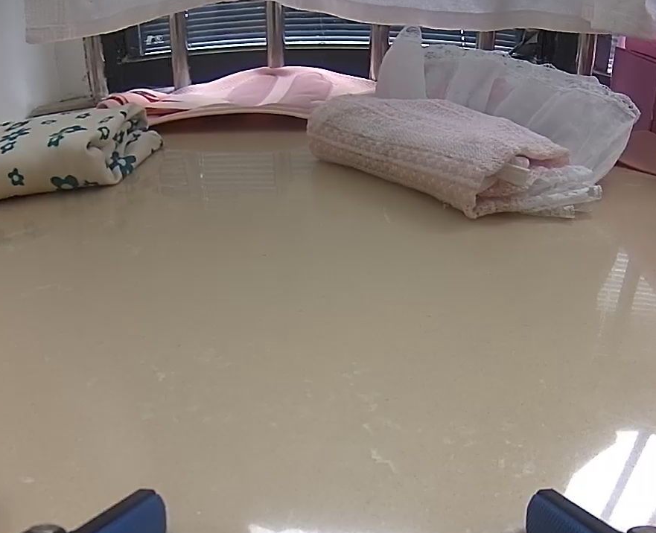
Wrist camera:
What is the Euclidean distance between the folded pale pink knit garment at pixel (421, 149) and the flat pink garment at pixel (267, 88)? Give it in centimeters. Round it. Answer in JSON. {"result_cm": 38}
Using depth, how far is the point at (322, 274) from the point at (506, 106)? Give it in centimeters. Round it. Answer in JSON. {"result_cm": 26}
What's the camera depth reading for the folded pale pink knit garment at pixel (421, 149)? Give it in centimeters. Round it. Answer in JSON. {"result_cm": 35}
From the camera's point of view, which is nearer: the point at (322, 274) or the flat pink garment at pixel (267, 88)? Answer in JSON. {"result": "point at (322, 274)"}
